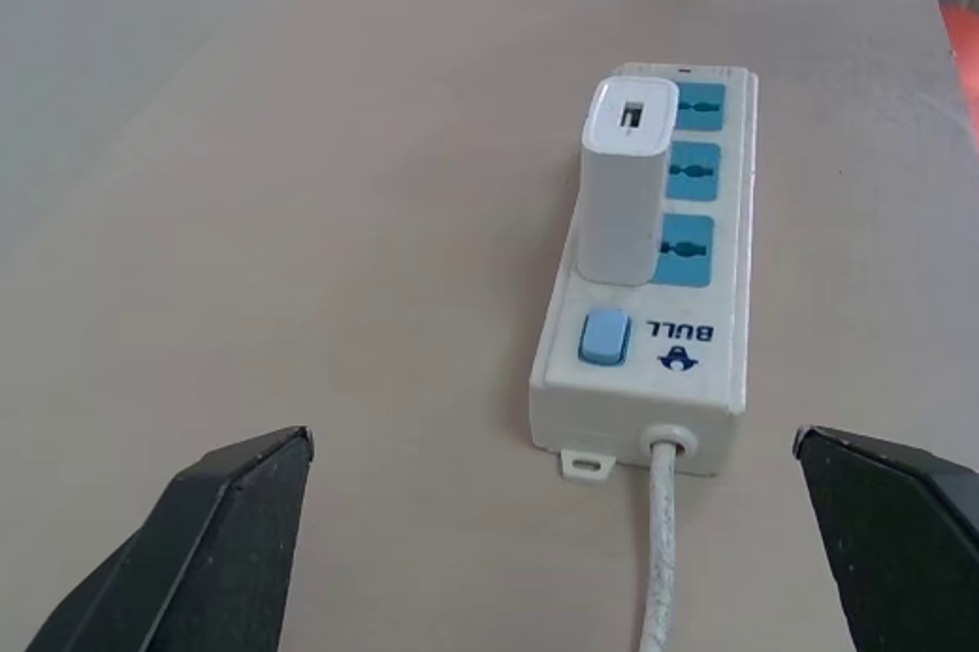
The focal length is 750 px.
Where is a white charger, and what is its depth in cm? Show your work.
Location: (618, 198)
Opposite edges: (609, 282), (635, 77)
Apparent size = sqrt((635 - 609)**2 + (282 - 77)**2) = 207 px
Physical size ~ 5.7 cm
Depth = focal length * physical size / apparent size = 750 * 5.7 / 207 = 20.7 cm
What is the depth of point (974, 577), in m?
0.068
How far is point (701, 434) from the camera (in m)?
0.200
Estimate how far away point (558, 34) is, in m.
0.375
